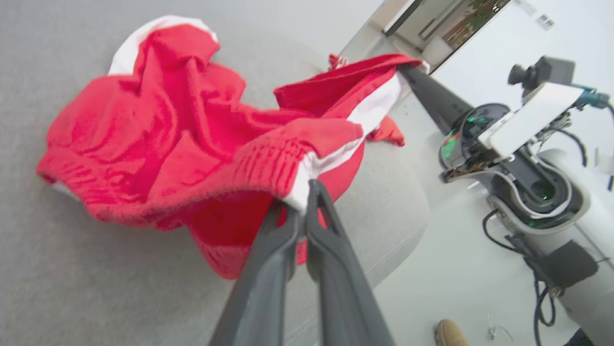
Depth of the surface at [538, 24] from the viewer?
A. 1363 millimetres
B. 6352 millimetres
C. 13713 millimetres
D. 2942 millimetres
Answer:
D. 2942 millimetres
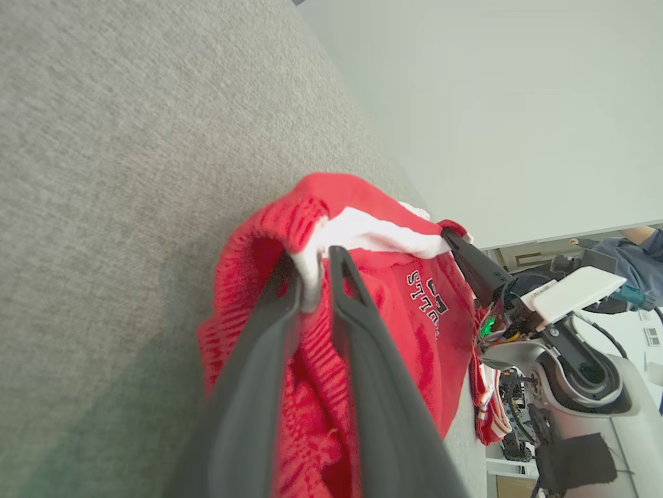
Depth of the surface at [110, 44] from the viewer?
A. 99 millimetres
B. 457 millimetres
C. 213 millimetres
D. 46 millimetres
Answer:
A. 99 millimetres
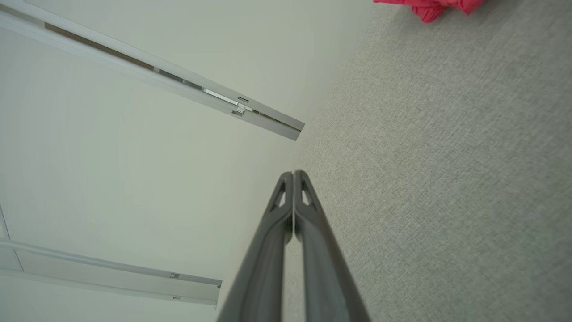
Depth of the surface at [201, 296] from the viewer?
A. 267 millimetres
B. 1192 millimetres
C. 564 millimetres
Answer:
B. 1192 millimetres
